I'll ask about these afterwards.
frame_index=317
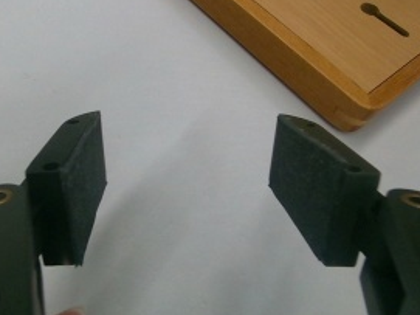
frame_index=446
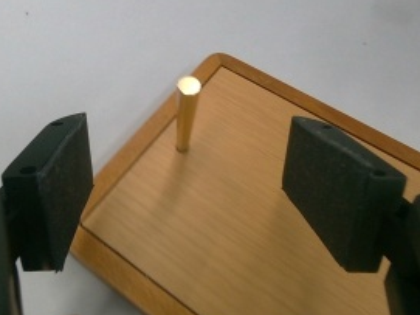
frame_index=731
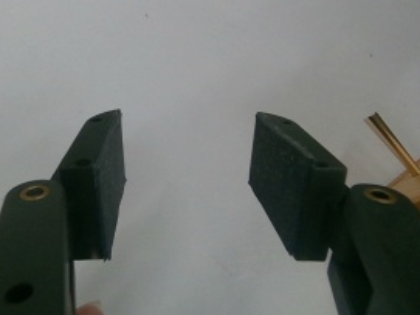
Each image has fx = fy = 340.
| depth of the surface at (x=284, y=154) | 0.091 metres. |
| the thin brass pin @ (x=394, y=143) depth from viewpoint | 0.244 metres. |
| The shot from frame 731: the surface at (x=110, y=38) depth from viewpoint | 0.223 metres. |
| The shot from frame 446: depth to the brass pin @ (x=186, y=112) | 0.128 metres. |
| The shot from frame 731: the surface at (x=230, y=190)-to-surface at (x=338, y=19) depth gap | 0.166 metres. |
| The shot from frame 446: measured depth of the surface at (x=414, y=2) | 0.265 metres. |
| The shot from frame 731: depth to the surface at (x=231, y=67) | 0.248 metres. |
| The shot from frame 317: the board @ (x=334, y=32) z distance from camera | 0.171 metres. |
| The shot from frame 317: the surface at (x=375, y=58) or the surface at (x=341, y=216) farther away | The surface at (x=375, y=58). |
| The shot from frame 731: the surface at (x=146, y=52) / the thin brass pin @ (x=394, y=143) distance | 0.179 metres. |
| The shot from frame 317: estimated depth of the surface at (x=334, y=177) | 0.083 metres. |
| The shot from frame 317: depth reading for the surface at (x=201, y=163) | 0.148 metres. |
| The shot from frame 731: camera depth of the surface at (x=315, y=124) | 0.240 metres. |
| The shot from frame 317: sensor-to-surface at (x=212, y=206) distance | 0.139 metres. |
